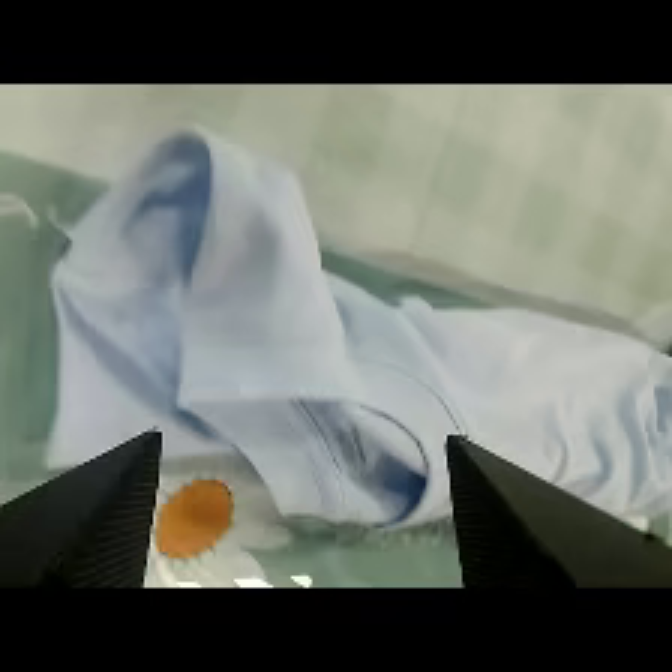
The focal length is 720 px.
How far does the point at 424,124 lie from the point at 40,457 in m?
0.230

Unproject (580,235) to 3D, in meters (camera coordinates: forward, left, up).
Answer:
(0.454, -0.168, 0.071)

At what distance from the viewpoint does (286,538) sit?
0.349 meters

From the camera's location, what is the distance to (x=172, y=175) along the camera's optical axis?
27.1cm

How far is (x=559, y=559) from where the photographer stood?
78 mm

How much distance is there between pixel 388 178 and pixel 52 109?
15.9 cm

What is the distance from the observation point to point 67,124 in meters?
0.244

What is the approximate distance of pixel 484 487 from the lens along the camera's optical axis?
102 mm

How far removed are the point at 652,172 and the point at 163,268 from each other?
370 mm

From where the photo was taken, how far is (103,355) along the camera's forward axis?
26.6cm

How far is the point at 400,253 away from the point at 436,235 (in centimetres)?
2.6

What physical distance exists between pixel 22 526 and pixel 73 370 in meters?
0.185

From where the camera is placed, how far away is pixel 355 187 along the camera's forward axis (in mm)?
330

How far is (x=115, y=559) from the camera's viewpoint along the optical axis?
0.099m

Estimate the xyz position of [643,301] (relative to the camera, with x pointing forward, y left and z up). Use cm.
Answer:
(52.7, -24.2, 3.4)

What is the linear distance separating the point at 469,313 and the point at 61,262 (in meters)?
0.226

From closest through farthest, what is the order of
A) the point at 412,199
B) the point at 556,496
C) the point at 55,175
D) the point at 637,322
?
1. the point at 556,496
2. the point at 55,175
3. the point at 412,199
4. the point at 637,322

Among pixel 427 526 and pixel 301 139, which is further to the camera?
pixel 427 526

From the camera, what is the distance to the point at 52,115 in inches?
9.44

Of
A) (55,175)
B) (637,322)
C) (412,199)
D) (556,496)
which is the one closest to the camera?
(556,496)

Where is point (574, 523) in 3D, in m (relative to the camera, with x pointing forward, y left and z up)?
(0.087, -0.032, -0.021)

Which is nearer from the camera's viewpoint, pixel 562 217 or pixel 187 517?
pixel 187 517
